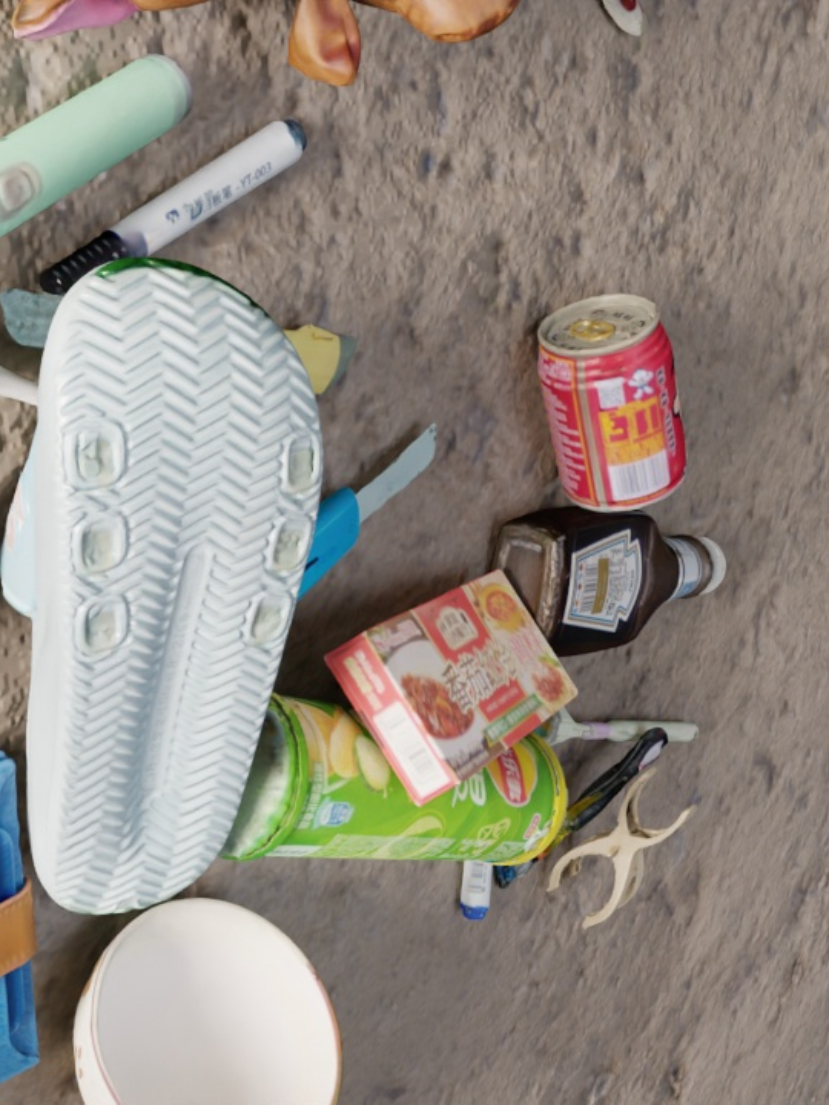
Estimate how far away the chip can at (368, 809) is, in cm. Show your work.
Opposite edges: (246, 783), (567, 790)
True size parallel to the image plane: about 14.6 cm
Size in pixels = sqrt((567 - 246)^2 + (790 - 783)^2) = 321 px
Focal length: about 1410 px
Depth = focal length * true size / size in pixels = 1410 * 14.6 / 321 = 64.1 cm
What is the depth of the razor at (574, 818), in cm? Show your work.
Opposite edges: (497, 885), (666, 732)
True size parallel to the image plane: about 13.2 cm
Size in pixels = sqrt((666 - 497)^2 + (885 - 732)^2) = 228 px
Depth = focal length * true size / size in pixels = 1410 * 13.2 / 228 = 81.6 cm
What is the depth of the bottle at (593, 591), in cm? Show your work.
Opposite edges: (489, 566), (727, 566)
True size parallel to the image plane: about 13.2 cm
Size in pixels = 727 - 489 = 238 px
Depth = focal length * true size / size in pixels = 1410 * 13.2 / 238 = 78.2 cm
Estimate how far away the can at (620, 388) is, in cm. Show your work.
Opposite edges: (592, 296), (631, 510)
True size parallel to the image plane: about 11.1 cm
Size in pixels = sqrt((631 - 592)^2 + (510 - 296)^2) = 218 px
Depth = focal length * true size / size in pixels = 1410 * 11.1 / 218 = 71.8 cm
